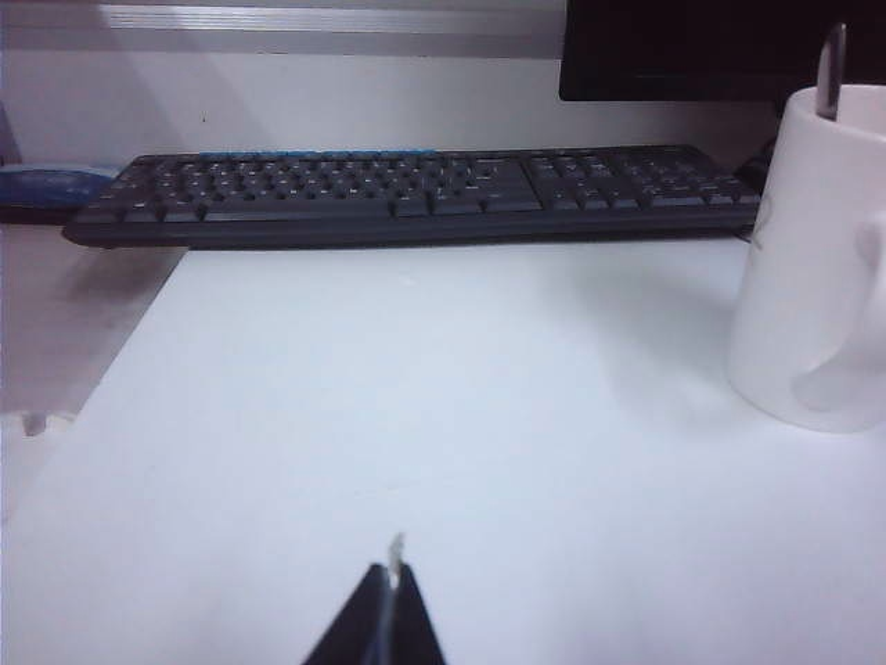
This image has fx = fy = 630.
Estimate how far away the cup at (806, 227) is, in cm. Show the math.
Real size ≈ 13.5 cm
Edges: (806, 90), (806, 426)
Size in the image = 426 - 90 = 336 px
Depth = focal length × real size / size in the image = 630 × 13.5 / 336 = 25.3 cm
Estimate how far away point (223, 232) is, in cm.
38.0
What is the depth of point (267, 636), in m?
0.185
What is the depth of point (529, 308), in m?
0.344
